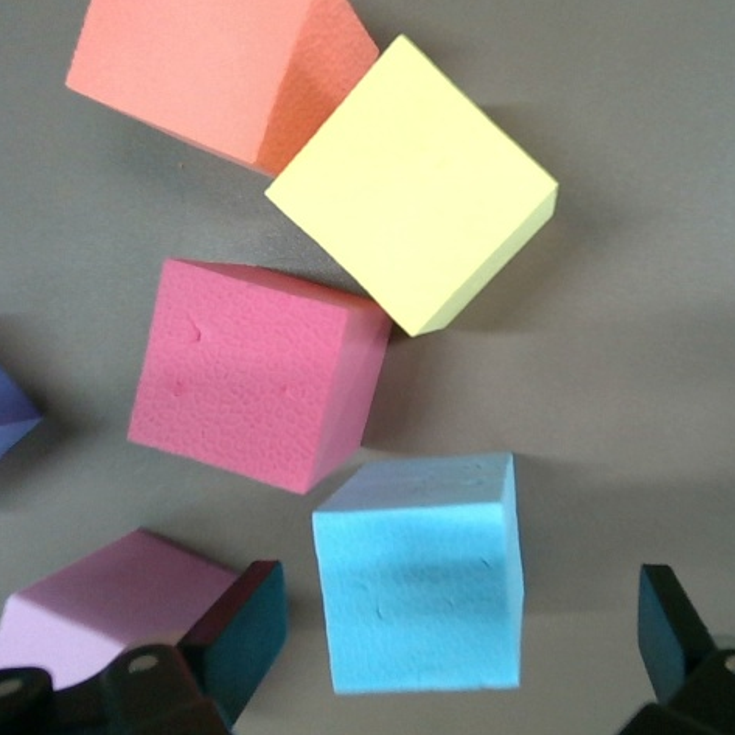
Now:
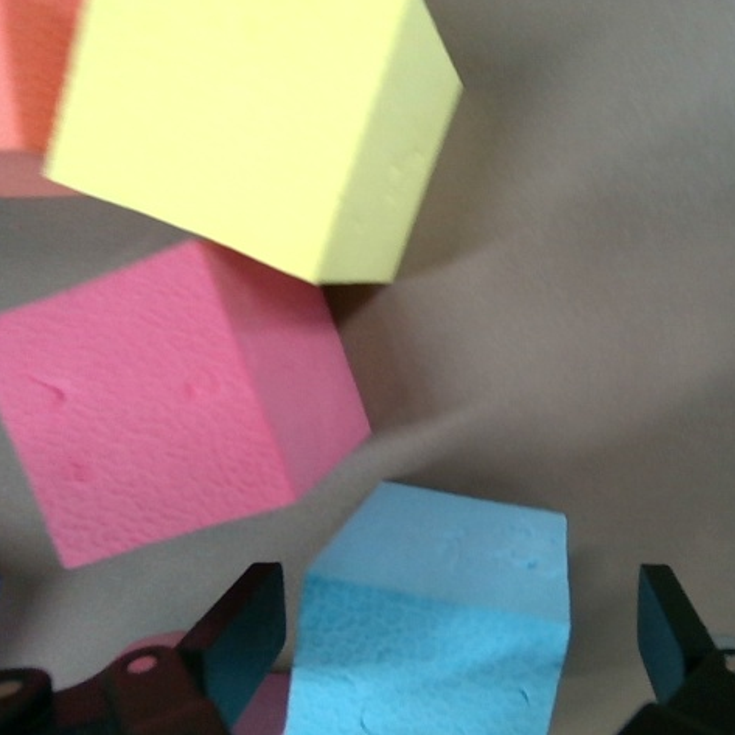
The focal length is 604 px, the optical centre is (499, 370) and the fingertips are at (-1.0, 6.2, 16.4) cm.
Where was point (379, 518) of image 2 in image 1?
[369, 479]
